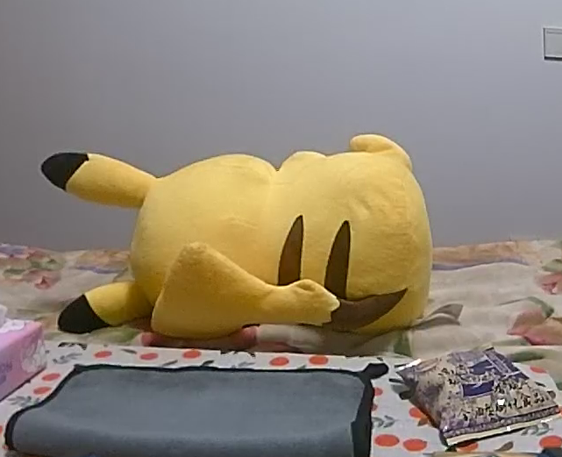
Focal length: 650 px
Of the two, the surface at (359, 372) and the surface at (337, 72), the farther is the surface at (337, 72).
The z-distance from the camera to the surface at (295, 267) is 0.78 m.
Of the two, the surface at (463, 189) and the surface at (57, 310), the farther is the surface at (463, 189).
In camera coordinates, the surface at (541, 90) has a depth of 1.70 m.
From the viewpoint of this photo, the surface at (397, 89) is 1.78 m away.
The surface at (337, 72) and the surface at (57, 310) are 1.14 m apart.
